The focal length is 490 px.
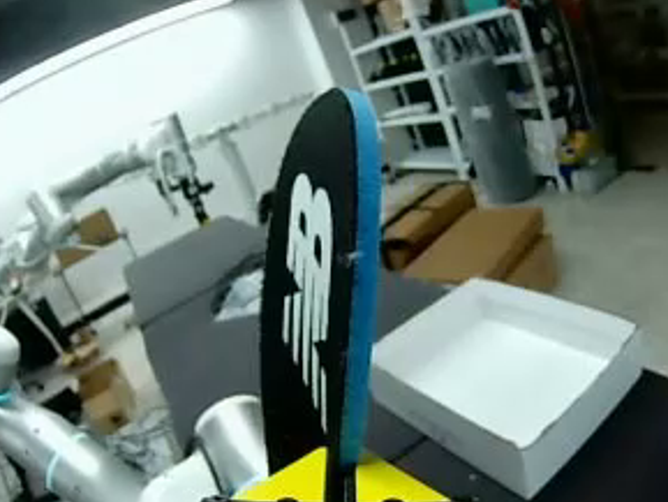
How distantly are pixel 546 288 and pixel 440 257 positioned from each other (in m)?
0.593

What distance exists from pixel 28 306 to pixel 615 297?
4.501 m

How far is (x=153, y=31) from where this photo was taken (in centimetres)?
436.3

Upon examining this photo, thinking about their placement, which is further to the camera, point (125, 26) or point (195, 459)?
point (125, 26)

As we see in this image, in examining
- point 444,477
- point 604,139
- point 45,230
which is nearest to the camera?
point 444,477

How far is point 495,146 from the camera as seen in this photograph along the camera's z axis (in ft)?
11.225

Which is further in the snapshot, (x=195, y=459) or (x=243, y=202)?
(x=243, y=202)

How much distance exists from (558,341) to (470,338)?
0.180m

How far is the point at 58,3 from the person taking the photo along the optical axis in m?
3.816

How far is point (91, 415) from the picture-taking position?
7.580 ft

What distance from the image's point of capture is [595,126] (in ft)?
10.338

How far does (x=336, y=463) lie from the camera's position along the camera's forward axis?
10.2cm

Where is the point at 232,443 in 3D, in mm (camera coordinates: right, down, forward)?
(-117, 217, 519)

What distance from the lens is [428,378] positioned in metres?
0.857

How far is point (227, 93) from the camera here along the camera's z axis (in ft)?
15.687

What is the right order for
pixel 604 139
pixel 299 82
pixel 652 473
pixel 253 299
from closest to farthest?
pixel 652 473 → pixel 253 299 → pixel 604 139 → pixel 299 82

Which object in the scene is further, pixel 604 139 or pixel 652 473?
pixel 604 139

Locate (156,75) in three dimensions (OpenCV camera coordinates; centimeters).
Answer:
(-177.3, -176.7, 445.4)

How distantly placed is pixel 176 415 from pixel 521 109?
11.238 ft

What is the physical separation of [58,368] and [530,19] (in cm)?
469.5

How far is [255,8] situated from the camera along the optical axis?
15.625ft

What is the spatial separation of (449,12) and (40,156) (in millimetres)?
4023

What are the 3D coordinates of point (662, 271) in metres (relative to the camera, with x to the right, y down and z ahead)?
(1.646, 0.084, 2.063)
